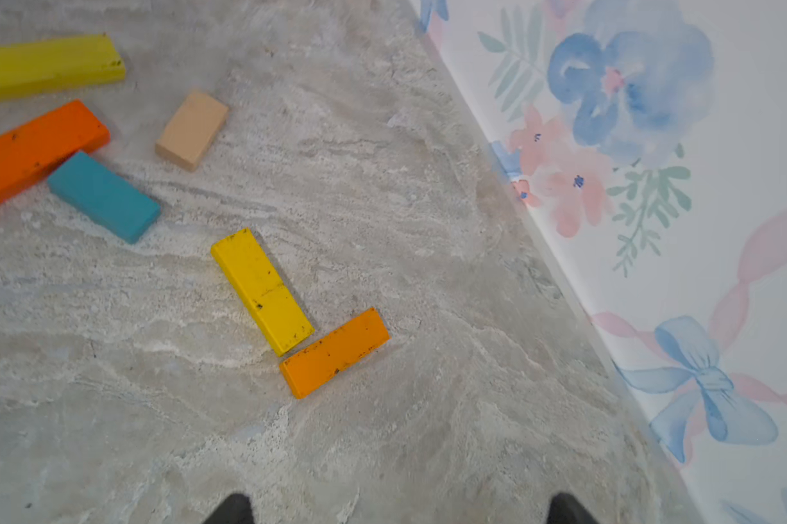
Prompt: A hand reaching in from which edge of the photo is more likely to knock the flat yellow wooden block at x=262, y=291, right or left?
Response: left

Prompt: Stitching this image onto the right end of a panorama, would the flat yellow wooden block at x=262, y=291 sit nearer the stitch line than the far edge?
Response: yes

